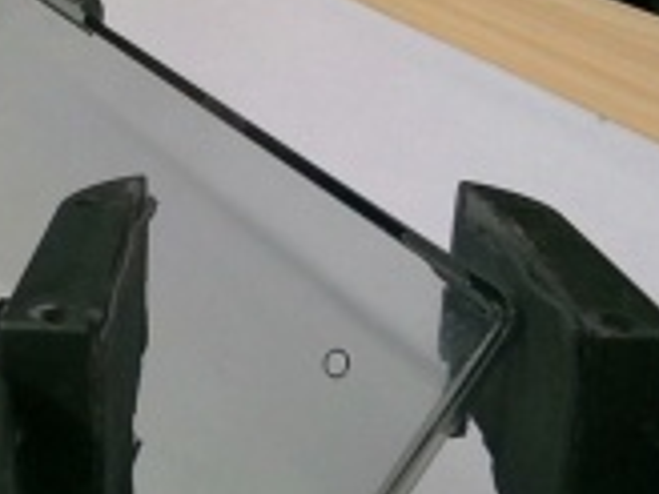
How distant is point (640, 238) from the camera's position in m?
0.27

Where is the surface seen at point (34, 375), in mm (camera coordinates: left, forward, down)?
(24, 69, 10)

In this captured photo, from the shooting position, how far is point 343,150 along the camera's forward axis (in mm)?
297

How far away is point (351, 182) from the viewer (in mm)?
286

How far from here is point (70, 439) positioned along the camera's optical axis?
0.07 m

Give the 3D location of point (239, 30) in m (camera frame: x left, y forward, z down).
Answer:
(0.038, 0.353, -0.089)

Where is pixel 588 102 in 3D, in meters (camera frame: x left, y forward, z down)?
(-0.097, 0.346, -0.056)

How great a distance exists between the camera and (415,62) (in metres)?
0.33

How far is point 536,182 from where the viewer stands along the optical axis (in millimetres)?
283

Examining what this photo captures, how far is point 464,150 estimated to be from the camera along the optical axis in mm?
295

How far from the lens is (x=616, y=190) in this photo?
0.914 ft

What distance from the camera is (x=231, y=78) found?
1.079 feet
